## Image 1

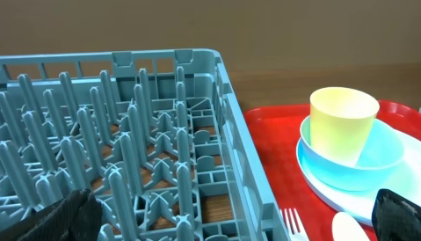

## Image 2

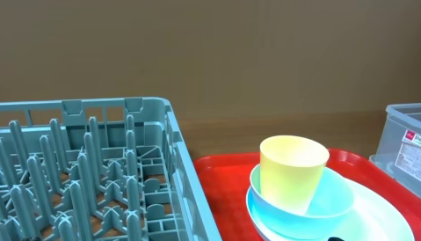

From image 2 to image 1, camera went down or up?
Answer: down
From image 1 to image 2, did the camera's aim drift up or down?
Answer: up
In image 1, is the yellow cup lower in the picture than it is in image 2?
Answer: no
